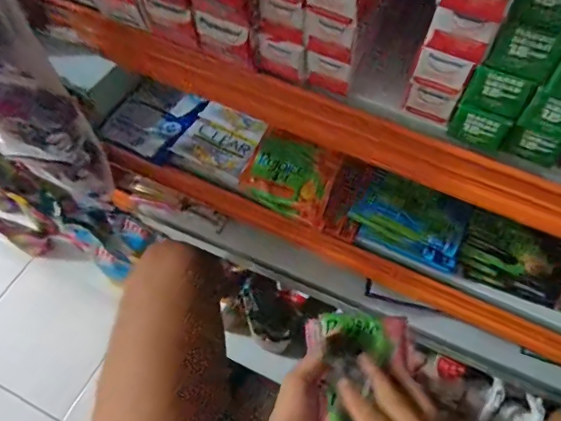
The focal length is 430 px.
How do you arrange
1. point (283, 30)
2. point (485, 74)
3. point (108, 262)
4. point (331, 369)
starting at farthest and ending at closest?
point (108, 262), point (331, 369), point (283, 30), point (485, 74)

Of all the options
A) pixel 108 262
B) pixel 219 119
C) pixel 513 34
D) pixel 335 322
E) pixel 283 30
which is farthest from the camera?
pixel 108 262

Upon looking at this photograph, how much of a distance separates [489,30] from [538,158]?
0.09 metres

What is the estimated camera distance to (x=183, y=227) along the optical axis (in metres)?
0.65

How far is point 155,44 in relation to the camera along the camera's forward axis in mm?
494

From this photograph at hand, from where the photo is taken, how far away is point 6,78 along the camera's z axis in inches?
13.17

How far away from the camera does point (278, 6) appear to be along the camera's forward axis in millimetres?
254

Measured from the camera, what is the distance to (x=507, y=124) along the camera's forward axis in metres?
0.24

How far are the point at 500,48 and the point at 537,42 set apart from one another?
1.6 centimetres

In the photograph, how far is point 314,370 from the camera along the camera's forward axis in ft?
1.21

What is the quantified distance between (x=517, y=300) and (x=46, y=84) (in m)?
0.47

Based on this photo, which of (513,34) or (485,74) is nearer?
(513,34)

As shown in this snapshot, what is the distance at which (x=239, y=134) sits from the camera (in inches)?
19.63

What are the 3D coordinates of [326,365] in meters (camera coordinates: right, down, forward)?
(0.040, 0.133, 0.368)

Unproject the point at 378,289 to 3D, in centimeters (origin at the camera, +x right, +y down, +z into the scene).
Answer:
(12.8, 10.3, 55.5)

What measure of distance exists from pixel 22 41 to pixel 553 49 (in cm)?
33.3

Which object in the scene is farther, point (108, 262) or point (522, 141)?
point (108, 262)

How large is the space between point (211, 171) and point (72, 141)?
13.4 cm

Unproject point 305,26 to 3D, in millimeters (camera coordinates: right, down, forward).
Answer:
(15, -110, 258)

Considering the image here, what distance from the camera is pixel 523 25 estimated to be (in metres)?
0.20

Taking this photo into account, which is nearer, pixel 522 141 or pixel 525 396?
pixel 522 141

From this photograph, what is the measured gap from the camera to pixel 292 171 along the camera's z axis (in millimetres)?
444

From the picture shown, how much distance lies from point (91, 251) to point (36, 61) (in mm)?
578
